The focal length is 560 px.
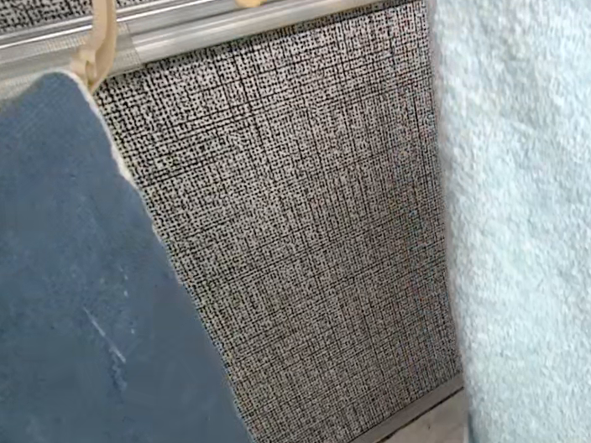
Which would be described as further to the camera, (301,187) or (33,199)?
(301,187)

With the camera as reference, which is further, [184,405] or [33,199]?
[184,405]

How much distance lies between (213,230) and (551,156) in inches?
15.96

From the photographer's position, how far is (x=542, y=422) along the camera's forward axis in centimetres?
22.6

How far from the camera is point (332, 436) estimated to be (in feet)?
2.220

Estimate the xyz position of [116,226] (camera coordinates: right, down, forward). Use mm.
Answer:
(-70, 3, 283)

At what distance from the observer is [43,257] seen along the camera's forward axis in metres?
0.241

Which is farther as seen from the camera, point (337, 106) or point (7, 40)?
point (337, 106)

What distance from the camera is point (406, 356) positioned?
2.224ft

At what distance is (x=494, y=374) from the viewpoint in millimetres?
224

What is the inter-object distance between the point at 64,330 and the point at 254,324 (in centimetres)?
36.2

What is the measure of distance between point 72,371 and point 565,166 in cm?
19.7

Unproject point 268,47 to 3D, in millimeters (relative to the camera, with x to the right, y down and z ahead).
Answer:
(-16, -133, 506)

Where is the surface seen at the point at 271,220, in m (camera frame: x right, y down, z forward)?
(-0.016, 0.000, 0.565)

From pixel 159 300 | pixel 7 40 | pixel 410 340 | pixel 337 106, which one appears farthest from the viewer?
pixel 410 340

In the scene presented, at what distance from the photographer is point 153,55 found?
48.1 centimetres

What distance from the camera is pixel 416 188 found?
1.967 feet

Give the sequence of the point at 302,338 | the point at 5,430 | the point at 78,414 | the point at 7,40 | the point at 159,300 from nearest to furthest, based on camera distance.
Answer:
1. the point at 5,430
2. the point at 78,414
3. the point at 159,300
4. the point at 7,40
5. the point at 302,338

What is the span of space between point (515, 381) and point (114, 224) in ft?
0.602

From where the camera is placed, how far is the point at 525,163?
0.617 ft

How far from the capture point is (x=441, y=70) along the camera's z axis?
19.1 centimetres

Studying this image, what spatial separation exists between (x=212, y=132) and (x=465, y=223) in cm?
35.0
